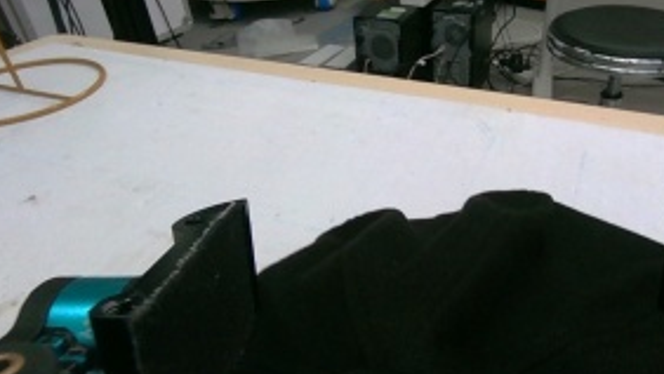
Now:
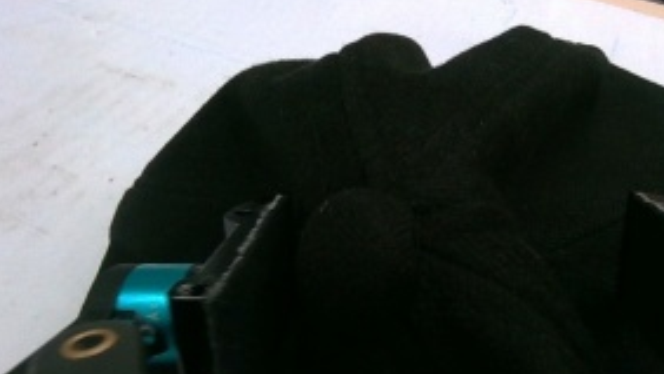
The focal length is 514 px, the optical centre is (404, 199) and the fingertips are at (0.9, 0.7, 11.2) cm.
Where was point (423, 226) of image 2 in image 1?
out of view
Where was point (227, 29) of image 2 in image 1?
[251, 186]
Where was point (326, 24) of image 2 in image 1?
[333, 171]
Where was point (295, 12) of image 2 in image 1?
[307, 164]
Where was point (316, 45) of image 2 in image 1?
[326, 193]
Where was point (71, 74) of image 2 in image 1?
[127, 242]
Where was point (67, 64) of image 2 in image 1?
[123, 234]
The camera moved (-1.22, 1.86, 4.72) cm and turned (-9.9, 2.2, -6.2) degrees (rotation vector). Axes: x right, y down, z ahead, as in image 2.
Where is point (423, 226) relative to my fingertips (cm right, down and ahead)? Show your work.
Match in image 1: out of view, so can't triangulate
Depth ≈ 10.0 cm
Right of the camera = (x − centre x) × depth / focal length = (423 − 404) × 10.0 / 514 = 0.4 cm
Down from the camera = (y − centre y) × depth / focal length = (226 − 199) × 10.0 / 514 = 0.5 cm
Offset = (right, down, depth) − fingertips = (0.4, 0.5, 10.0) − (0.9, 0.7, 11.2) = (-0.5, -0.2, -1.2) cm
If I closed now, would that point be between the fingertips? yes
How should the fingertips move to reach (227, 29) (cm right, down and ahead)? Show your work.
Match in image 1: (251, 186)
Lens distortion: small
With the camera's turn undone = (251, 186) rotated by (9.9, -2.2, 6.2) degrees = (233, 77)
Disparity in y = 77 − 29 = 48 px
Pixels from centre = 77 − 199 = -122 px
Depth = (focal length × move down − pixels from centre × move ahead) / disparity = (514 × 1.86 − (-122) × 4.72) / 48 = (956.04 − (-575.84)) / 48 = 1531.88 / 48 = 31.9 cm
Right of the camera = (x − centre x) × depth / focal length = (227 − 404) × 31.9 / 514 = -11.0 cm
Down from the camera = (y − centre y) × depth / focal length = (29 − 199) × 31.9 / 514 = -10.6 cm
Offset = (right, down, depth) − fingertips = (-11.0, -10.6, 31.9) − (0.9, 0.7, 11.2) = (-11.9, -11.3, 20.7) cm
If I closed now, would that point be between the fingertips? no
